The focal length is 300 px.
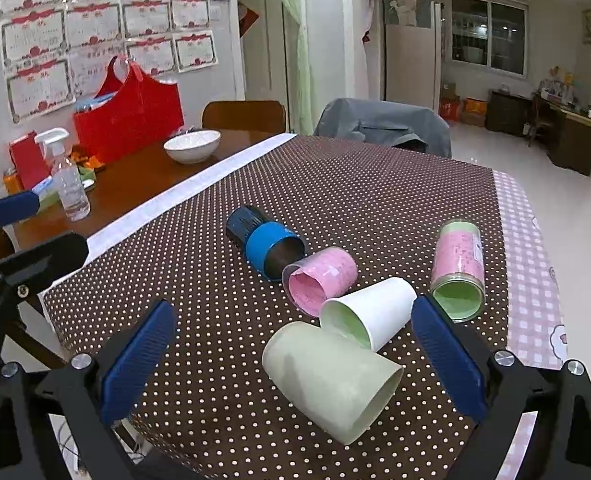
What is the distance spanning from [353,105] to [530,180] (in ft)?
7.72

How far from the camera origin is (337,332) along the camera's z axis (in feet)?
1.00

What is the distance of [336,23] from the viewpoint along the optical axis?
6.293 ft

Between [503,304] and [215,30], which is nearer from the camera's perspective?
[503,304]

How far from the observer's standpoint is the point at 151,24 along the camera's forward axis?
944 mm

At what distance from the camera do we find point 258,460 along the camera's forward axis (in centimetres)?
20.2

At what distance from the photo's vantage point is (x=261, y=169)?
27.23 inches

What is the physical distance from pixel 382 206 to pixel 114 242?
1.637 ft

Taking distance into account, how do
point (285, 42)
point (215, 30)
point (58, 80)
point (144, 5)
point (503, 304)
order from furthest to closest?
1. point (285, 42)
2. point (215, 30)
3. point (144, 5)
4. point (58, 80)
5. point (503, 304)

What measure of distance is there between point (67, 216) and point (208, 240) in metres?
0.41

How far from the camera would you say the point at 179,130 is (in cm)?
106.1

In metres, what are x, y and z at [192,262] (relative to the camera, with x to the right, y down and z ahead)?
(-0.153, 0.036, 0.423)

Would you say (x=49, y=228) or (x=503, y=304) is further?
(x=49, y=228)

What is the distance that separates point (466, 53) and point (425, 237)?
15.887 ft

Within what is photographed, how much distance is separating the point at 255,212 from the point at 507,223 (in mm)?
459

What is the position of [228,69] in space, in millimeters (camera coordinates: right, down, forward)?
(-388, -980, 1482)

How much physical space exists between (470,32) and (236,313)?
5.16 metres

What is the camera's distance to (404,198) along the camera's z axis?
0.55 meters

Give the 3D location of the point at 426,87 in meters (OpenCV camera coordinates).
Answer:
(1.674, -1.891, 3.127)

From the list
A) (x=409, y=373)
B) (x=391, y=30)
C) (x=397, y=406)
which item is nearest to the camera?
(x=397, y=406)

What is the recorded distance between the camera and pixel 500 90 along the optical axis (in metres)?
3.39

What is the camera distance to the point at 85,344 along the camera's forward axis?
0.29 metres

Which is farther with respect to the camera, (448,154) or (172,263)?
(448,154)
